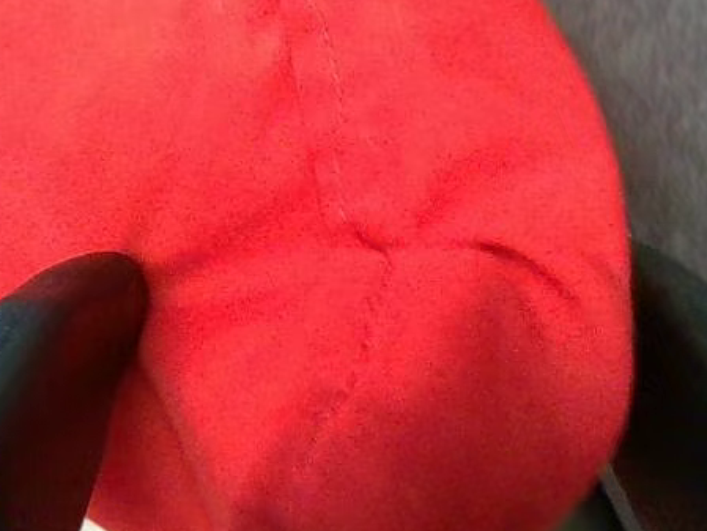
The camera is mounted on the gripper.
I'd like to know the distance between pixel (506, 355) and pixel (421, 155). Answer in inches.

1 in.

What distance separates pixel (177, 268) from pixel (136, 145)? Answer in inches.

1 in.

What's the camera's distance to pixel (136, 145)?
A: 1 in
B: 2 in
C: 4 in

C

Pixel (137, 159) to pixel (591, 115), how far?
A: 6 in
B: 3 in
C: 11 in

B

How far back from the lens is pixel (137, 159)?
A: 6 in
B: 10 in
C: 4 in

C

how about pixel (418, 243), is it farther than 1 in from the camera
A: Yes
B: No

A

